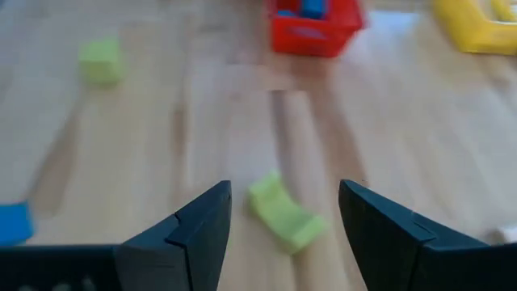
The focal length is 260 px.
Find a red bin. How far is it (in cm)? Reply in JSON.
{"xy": [308, 36], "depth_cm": 30.8}
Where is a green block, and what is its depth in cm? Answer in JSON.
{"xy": [293, 223], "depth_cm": 21.2}
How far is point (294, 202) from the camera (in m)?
0.234
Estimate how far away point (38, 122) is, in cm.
24.2
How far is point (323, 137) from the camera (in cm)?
27.6
